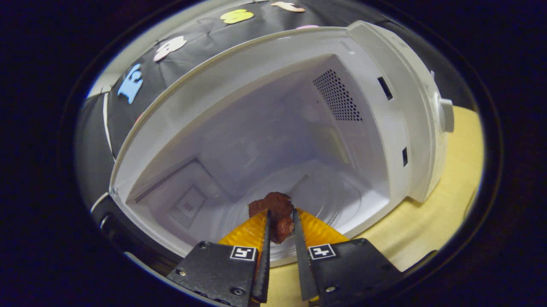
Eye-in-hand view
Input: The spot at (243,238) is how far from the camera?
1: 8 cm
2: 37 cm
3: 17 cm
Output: 1
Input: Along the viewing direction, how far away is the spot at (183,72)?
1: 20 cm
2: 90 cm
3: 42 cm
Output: 3
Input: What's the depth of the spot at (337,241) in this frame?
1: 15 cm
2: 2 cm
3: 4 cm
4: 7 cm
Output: 4
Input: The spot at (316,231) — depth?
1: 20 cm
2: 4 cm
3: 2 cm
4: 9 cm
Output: 4
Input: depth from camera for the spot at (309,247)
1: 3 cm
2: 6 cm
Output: 2
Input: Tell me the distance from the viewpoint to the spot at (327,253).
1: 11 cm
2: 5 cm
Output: 2
